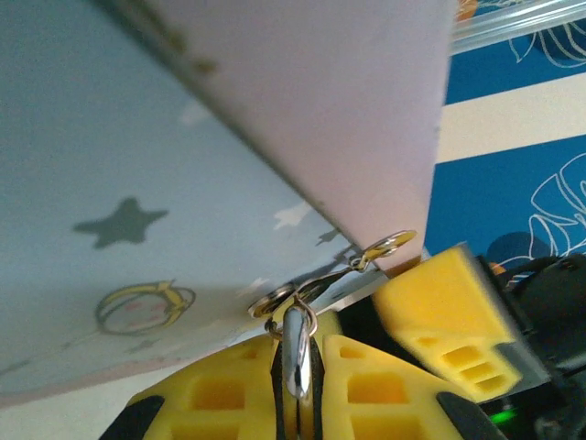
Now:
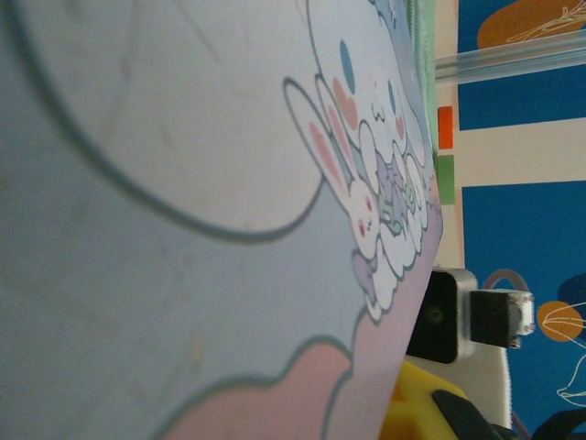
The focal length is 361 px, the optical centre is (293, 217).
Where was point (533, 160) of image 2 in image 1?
[450, 140]
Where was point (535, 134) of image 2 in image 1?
[448, 115]
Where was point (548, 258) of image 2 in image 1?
[475, 226]
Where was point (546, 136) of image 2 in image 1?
[458, 116]
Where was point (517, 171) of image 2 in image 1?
[439, 151]
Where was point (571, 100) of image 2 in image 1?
[474, 81]
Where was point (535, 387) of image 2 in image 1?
hidden
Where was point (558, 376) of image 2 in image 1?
hidden
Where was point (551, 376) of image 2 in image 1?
hidden
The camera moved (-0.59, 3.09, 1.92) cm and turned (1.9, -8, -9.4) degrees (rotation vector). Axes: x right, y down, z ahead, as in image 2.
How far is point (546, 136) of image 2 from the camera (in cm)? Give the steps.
Match in image 1: (458, 116)
Lens distortion: small
Without the rotation = (458, 116) rotated by (-1.9, 8, 9.4) degrees = (537, 156)
Disparity in y = 156 − 136 = 20 px
Pixels from centre = 156 − 217 = -61 px
Depth = (focal length × move down − pixels from centre × move ahead) ÷ disparity = (361 × 3.09 − (-61) × 1.92) ÷ 20 = (1115.49 − (-117.12)) ÷ 20 = 1232.61 ÷ 20 = 61.6 cm
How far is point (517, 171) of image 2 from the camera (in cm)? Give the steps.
Match in image 1: (439, 151)
Lens distortion: small
Without the rotation = (439, 151) rotated by (-1.9, 8, 9.4) degrees = (509, 190)
Disparity in y = 190 − 171 = 19 px
Pixels from centre = 190 − 217 = -27 px
Depth = (focal length × move down − pixels from centre × move ahead) ÷ disparity = (361 × 3.09 − (-27) × 1.92) ÷ 19 = (1115.49 − (-51.84)) ÷ 19 = 1167.33 ÷ 19 = 61.4 cm
